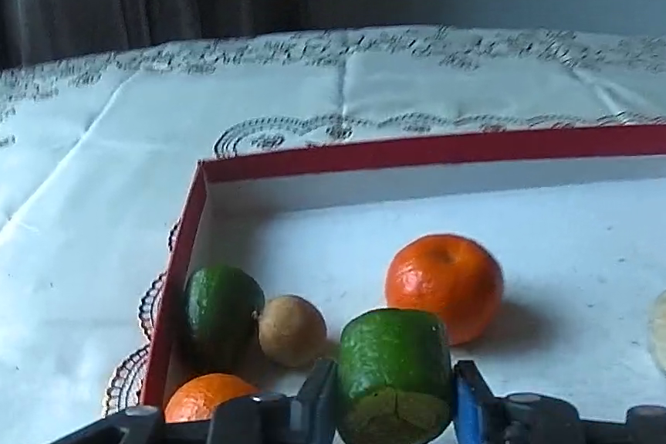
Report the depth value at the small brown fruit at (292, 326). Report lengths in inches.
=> 7.7 in
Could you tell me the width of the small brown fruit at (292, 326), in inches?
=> 1.0 in
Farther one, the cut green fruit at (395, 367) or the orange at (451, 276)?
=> the orange
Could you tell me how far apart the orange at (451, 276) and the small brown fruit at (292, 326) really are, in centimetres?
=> 5.8 cm
